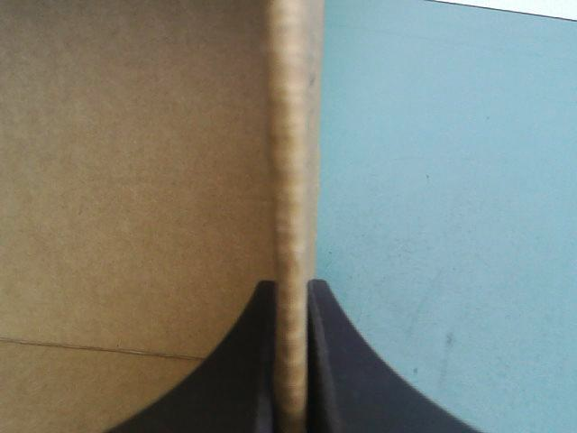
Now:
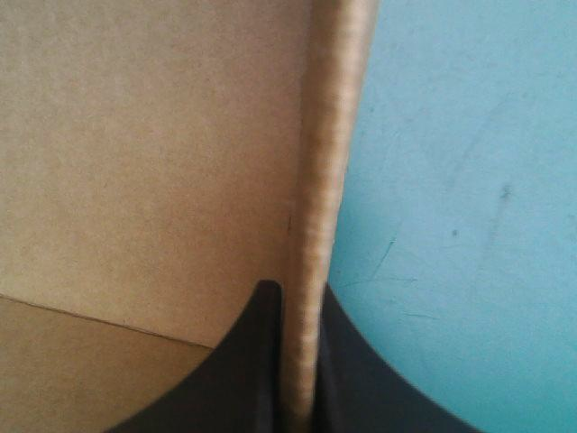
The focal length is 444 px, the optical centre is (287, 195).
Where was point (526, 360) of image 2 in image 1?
out of view
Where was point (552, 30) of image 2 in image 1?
[466, 227]
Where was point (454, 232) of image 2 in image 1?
[415, 370]
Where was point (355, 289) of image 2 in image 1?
hidden
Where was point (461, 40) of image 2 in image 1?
[407, 232]
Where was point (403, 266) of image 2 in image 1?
hidden
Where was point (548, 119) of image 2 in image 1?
[472, 286]
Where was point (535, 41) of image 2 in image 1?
[456, 234]
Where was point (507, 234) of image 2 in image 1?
[454, 371]
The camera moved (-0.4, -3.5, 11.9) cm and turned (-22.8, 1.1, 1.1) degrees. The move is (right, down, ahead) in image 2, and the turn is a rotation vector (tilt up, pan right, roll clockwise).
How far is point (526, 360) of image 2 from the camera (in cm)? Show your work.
Match in image 1: out of view, so can't triangulate
Depth ≈ 26.8 cm
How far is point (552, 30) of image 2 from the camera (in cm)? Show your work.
Match in image 1: (466, 227)
Lens distortion: small
Corrected for the turn = (466, 227) rotated by (22.8, -1.1, -1.1) degrees = (464, 42)
Parallax in x = 464 - 552 = -88 px
Pixels from centre = 464 - 287 = 177 px
Depth = (focal length * move right - pixels from centre * move ahead) / parallax = (444 * (-0.4) - 177 * 11.9) / (-88) = (-177.6 - 2106.3) / (-88) = -2283.9 / (-88) = 26.0 cm
